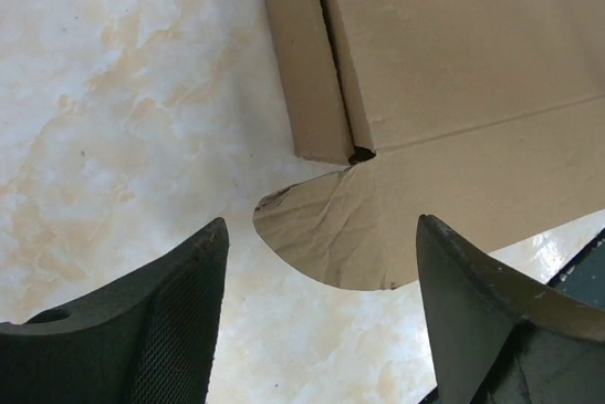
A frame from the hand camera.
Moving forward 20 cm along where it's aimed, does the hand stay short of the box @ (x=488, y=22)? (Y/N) N
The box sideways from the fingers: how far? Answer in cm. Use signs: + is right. 7.8
